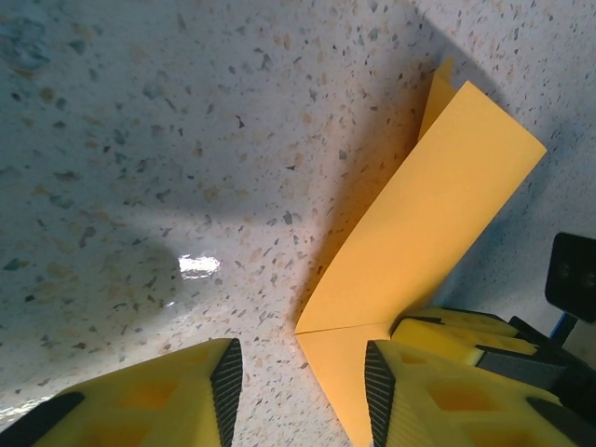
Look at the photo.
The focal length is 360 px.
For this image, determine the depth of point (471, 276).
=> Approximately 0.231 m
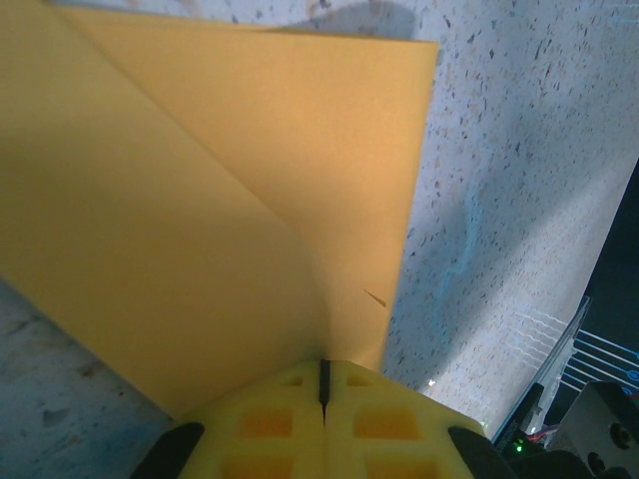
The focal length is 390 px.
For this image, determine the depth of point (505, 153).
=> Approximately 0.135 m
